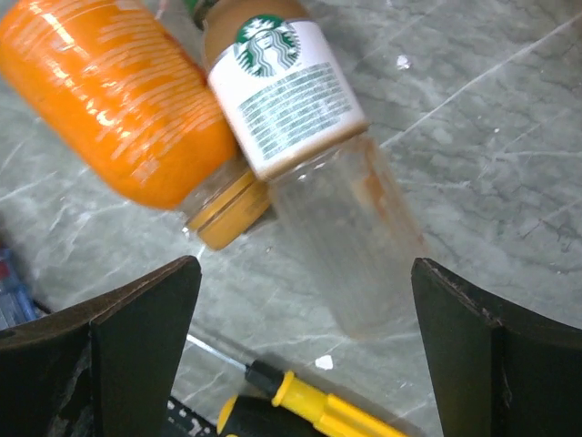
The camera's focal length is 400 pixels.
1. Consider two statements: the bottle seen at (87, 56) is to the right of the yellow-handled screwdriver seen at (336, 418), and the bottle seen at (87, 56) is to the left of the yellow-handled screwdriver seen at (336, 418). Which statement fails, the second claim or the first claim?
the first claim
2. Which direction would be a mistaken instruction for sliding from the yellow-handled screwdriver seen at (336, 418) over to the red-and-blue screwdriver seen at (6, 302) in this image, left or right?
right
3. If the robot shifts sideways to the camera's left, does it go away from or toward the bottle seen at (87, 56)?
toward
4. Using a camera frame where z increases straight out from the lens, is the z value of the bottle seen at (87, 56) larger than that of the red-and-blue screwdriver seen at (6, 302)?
no
